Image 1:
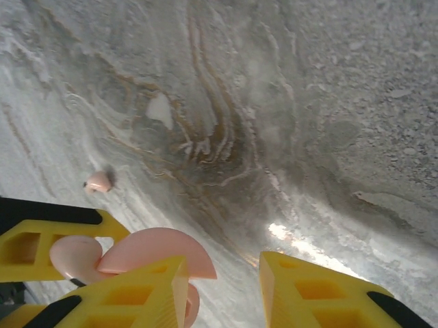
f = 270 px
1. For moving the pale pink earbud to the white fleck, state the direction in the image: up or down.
up
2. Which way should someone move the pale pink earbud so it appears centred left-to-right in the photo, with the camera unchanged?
right
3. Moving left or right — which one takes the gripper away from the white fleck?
right
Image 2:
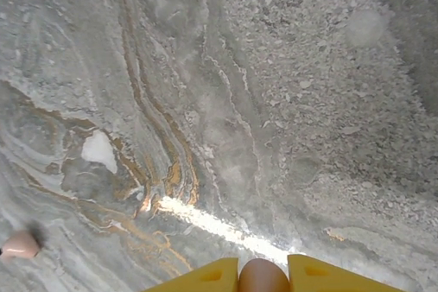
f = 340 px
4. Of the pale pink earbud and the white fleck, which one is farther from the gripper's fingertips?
the pale pink earbud
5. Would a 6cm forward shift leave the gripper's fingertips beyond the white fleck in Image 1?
no
